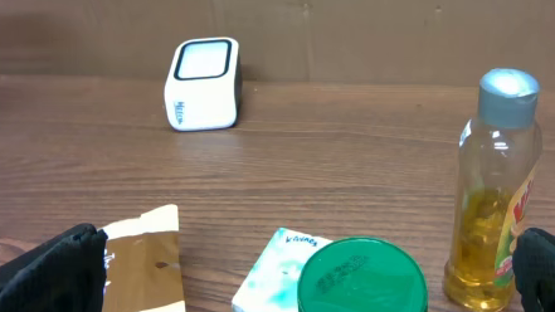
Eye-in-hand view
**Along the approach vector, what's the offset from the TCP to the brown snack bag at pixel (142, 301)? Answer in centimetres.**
The brown snack bag at pixel (142, 301): 8.5 centimetres.

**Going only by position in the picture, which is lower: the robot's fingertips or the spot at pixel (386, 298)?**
In the picture, the spot at pixel (386, 298) appears lower than the robot's fingertips.

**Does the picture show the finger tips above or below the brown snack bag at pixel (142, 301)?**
The finger tips appear above the brown snack bag at pixel (142, 301) in the picture.

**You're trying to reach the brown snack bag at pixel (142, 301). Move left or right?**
It's left for the brown snack bag at pixel (142, 301).

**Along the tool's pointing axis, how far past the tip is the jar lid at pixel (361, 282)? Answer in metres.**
About 0.078 metres.

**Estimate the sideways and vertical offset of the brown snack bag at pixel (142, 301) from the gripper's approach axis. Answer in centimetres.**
To line the gripper up with the brown snack bag at pixel (142, 301) in its own frame, it should move 9.9 centimetres left and 12.6 centimetres down.

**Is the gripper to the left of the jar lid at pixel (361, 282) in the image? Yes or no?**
yes

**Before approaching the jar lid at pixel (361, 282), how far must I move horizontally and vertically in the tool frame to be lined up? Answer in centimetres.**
The alignment correction needed for the jar lid at pixel (361, 282) in the tool frame is 2.1 centimetres right and 10.1 centimetres down.

